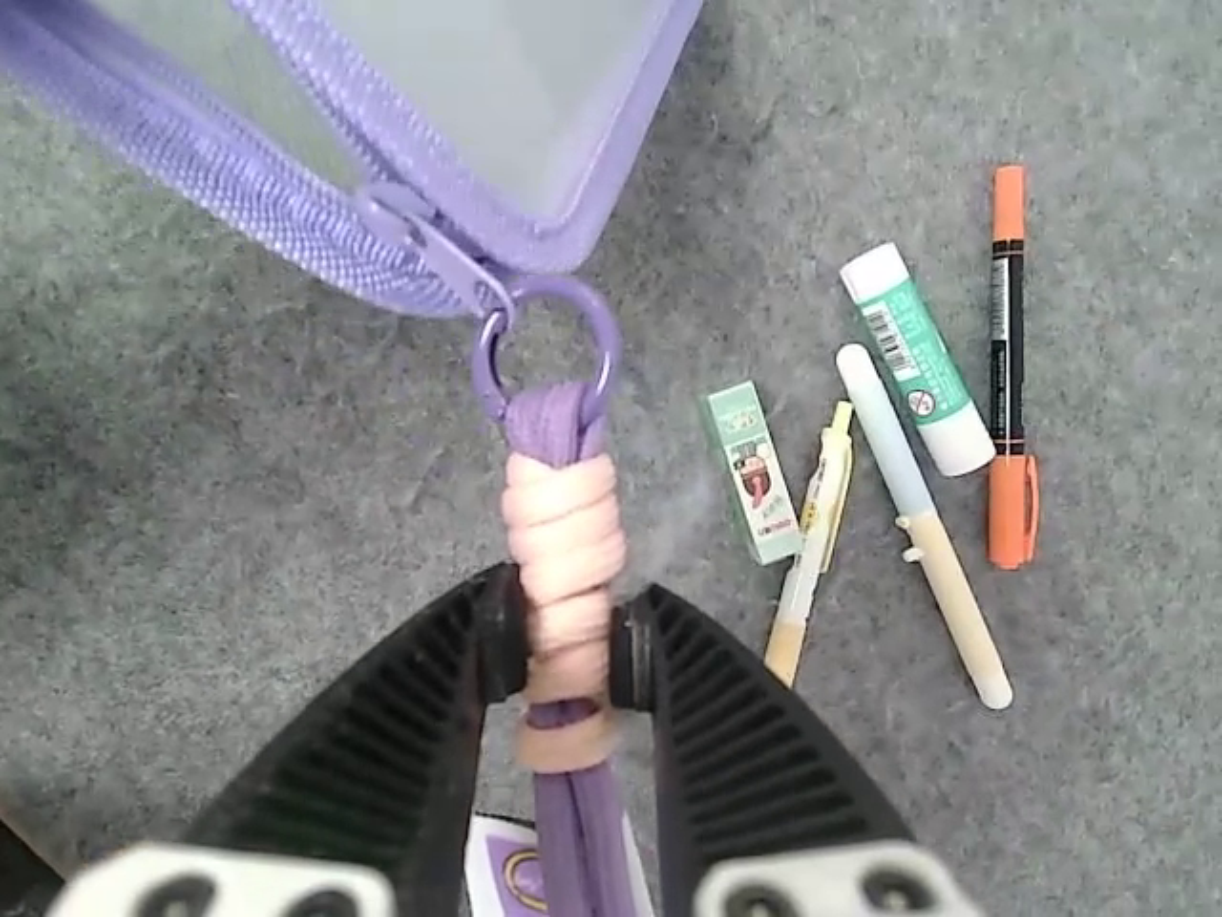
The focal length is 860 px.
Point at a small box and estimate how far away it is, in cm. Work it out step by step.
Pixel: (736, 421)
Edges: (727, 390), (778, 558)
Size in the image = sqrt((778 - 727)^2 + (558 - 390)^2) = 176 px
Real size: about 5.9 cm
Depth = focal length * real size / size in the image = 860 * 5.9 / 176 = 28.8 cm
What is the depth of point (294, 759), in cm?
8.9
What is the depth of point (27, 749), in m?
0.26
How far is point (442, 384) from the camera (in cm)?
27.7
